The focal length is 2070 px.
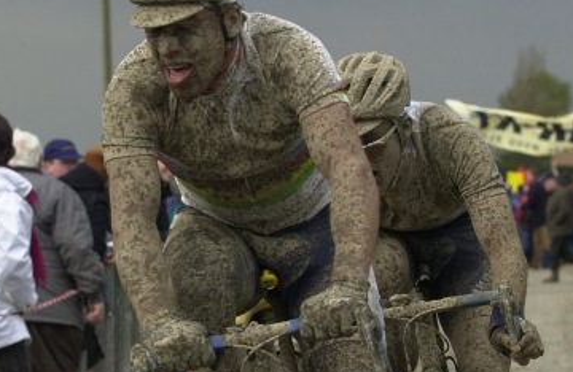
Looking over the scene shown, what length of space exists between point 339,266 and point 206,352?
1.47 feet

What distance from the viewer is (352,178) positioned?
5631mm

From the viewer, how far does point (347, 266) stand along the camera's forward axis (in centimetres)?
555

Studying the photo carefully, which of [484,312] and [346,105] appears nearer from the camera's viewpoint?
[346,105]

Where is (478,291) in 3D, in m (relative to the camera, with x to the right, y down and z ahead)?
(0.69, 0.38, 7.51)

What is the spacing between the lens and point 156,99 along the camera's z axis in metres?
5.86

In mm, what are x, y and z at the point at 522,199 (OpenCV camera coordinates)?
(5211, 299, 45858)

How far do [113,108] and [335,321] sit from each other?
93cm

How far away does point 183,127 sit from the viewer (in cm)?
592

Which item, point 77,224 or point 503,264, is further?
point 77,224

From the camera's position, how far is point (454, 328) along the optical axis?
7721 mm

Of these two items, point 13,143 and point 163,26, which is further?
point 13,143

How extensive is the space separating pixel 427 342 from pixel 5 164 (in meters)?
4.71

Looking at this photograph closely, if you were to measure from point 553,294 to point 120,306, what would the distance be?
20871mm

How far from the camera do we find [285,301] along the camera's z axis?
252 inches

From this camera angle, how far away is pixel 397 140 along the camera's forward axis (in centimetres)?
772

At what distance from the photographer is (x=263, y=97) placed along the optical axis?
5.91 meters

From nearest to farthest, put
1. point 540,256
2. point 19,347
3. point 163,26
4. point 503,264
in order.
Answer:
point 163,26 < point 503,264 < point 19,347 < point 540,256

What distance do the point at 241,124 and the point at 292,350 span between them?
0.71 m

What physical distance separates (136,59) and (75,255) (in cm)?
681

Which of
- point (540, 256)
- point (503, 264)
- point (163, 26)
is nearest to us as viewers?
point (163, 26)

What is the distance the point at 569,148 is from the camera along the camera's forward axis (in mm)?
44706

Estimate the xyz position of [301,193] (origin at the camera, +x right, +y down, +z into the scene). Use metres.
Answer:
(0.05, 0.02, 6.22)
